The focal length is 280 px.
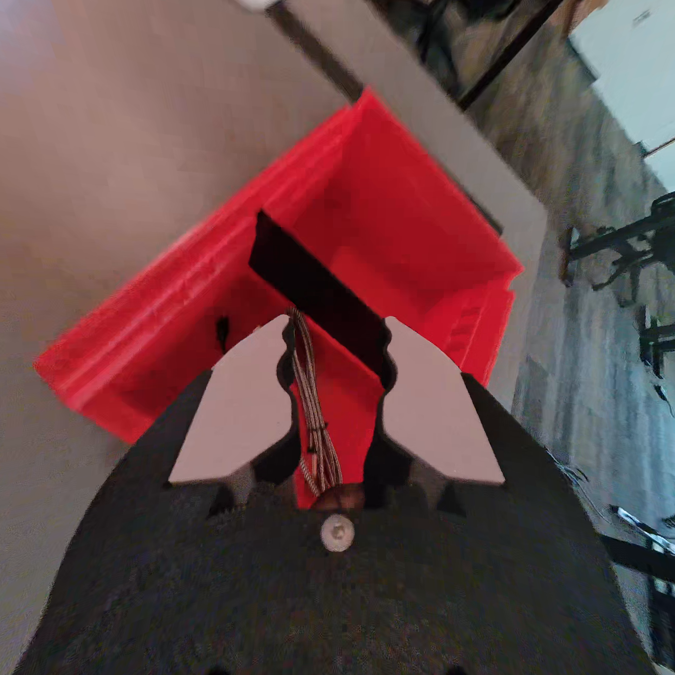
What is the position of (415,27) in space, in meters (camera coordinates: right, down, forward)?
(0.461, -1.843, 1.685)

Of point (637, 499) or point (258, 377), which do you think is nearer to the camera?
point (258, 377)

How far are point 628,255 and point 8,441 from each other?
123.13 inches

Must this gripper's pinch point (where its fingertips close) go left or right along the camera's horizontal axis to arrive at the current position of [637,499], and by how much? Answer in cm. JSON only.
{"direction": "right", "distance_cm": 186.4}

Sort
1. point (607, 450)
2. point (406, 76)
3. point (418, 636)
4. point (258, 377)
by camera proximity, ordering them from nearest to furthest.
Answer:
point (418, 636) → point (258, 377) → point (406, 76) → point (607, 450)

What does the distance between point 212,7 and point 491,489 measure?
484mm

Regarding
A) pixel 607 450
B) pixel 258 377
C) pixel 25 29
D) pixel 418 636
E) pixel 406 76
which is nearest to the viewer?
pixel 418 636

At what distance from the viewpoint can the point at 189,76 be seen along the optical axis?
0.276m

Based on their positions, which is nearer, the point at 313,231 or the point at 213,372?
the point at 213,372

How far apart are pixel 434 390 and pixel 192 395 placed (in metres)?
0.072

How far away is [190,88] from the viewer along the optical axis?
0.897 ft

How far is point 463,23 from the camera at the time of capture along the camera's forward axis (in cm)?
206.5

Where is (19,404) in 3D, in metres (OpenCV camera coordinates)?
(-0.201, 0.043, 0.179)

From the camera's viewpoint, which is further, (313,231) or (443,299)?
(443,299)

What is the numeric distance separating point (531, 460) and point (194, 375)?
0.734 ft

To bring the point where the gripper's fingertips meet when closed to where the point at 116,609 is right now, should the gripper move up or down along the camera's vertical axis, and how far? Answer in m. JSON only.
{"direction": "down", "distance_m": 0.048}

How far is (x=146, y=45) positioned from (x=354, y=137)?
0.697ft

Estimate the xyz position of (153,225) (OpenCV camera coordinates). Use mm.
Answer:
(-153, -93, 236)

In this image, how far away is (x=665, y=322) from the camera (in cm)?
254.8

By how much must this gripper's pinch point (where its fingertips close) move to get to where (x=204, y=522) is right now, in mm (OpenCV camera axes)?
(-24, 42, -93)

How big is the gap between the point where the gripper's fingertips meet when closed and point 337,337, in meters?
0.127

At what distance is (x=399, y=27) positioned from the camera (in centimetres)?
164.5

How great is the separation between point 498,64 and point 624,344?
2106 millimetres

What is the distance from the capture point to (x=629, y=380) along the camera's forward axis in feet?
6.735

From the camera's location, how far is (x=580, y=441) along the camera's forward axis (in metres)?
1.631

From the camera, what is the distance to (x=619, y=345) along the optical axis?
6.886 ft

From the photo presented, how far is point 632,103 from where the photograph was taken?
10.168 ft
